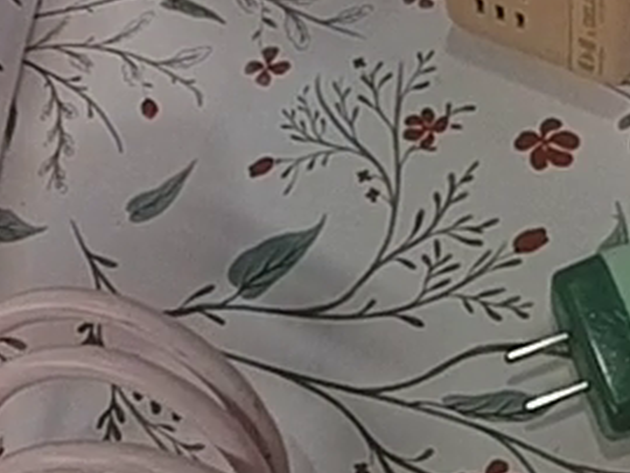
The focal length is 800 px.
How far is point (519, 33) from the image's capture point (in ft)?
0.695

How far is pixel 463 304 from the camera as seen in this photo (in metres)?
0.205

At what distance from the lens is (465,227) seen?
212 mm

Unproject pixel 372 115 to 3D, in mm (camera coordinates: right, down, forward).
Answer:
(17, -36, 234)

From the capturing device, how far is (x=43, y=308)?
174mm

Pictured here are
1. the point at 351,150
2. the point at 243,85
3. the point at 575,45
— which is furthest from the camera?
the point at 243,85

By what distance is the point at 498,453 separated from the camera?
0.188 m

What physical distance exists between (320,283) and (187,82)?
0.086 meters

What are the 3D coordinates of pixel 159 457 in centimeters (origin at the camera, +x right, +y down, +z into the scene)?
(-3.2, 4.3, 15.3)

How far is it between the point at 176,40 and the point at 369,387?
0.453 ft

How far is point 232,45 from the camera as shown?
10.20 inches

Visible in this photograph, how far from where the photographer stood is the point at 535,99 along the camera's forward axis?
0.723ft

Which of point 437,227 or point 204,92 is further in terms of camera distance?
point 204,92

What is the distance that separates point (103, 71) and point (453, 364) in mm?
160

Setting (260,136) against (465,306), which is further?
(260,136)

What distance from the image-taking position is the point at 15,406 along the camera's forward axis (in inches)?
9.24

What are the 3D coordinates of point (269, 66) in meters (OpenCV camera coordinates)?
(-0.015, -0.054, 0.251)

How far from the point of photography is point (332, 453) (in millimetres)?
201

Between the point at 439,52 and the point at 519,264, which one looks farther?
the point at 439,52

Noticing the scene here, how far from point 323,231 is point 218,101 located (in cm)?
6.0

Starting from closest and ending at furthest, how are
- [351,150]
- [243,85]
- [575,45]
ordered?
[575,45] → [351,150] → [243,85]

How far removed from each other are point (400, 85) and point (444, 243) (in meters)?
0.053
